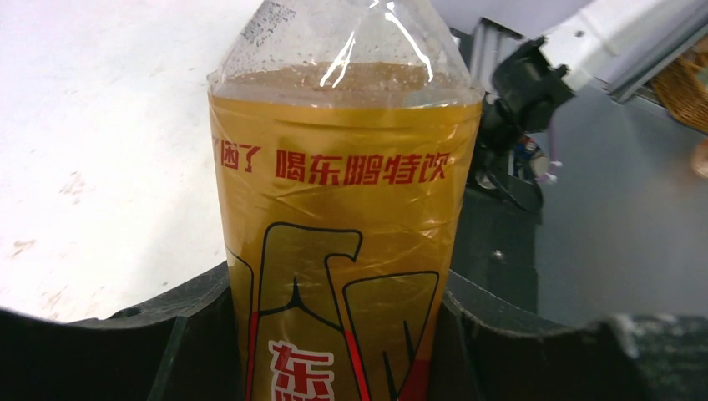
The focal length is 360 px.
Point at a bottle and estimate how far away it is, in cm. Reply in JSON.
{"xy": [345, 104], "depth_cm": 6.3}
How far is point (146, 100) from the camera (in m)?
0.425
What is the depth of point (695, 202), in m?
0.602
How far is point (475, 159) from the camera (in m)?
0.501
